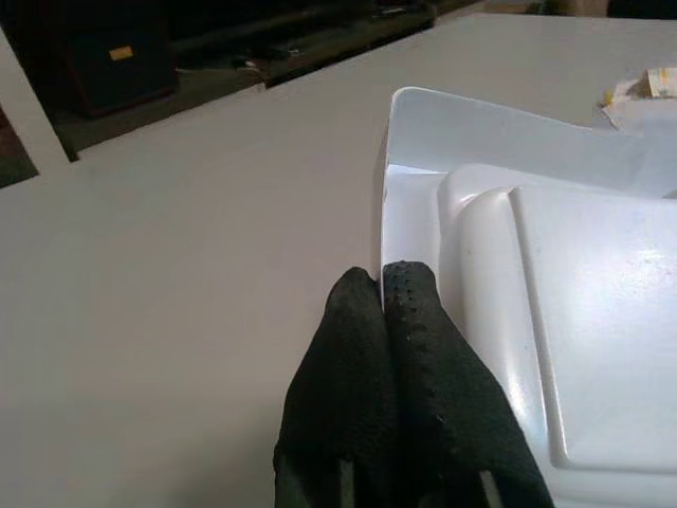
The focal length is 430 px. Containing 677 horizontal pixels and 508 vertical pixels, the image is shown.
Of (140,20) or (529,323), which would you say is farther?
(140,20)

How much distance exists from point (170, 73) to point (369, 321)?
1.046 metres

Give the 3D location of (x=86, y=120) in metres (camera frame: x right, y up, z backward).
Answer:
(-0.518, 0.275, -0.868)

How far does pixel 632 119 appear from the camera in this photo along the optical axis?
1.433 feet

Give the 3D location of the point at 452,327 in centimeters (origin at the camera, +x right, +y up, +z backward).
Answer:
(1.9, -1.2, -7.5)

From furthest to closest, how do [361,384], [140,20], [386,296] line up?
[140,20] > [386,296] > [361,384]

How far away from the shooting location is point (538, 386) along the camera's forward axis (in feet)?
0.293

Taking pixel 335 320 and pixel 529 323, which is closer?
pixel 335 320

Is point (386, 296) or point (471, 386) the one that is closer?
point (471, 386)

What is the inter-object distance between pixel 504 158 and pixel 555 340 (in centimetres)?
7.7

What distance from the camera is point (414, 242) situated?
12.1 centimetres

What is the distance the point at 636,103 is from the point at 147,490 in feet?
1.784

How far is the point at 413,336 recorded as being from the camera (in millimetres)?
69

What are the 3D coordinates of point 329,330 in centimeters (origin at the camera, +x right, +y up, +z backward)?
(-0.2, -1.2, -7.0)

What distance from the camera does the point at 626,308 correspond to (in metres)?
0.102

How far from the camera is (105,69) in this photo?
85.6cm

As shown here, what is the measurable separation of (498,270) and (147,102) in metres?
1.003

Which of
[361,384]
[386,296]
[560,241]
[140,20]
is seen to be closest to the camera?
[361,384]

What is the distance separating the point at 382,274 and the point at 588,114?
502 mm

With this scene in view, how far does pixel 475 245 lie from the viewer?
109 millimetres

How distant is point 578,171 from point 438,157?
5.3 centimetres

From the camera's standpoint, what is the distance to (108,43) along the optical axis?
0.847 m

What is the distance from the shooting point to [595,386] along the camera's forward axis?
0.298 feet
